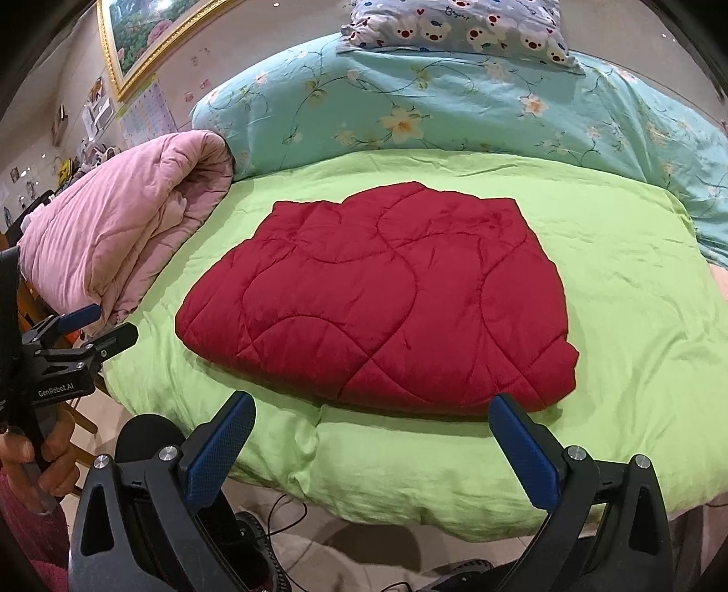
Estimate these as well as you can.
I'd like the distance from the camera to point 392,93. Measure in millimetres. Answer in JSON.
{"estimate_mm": 526}
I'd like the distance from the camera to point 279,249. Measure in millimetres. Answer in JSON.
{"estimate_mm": 360}
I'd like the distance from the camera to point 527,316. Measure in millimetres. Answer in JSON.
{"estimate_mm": 229}
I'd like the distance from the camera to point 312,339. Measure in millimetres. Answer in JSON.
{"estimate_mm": 270}
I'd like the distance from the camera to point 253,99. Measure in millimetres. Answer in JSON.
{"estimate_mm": 575}
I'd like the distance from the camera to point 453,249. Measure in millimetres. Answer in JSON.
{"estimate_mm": 296}
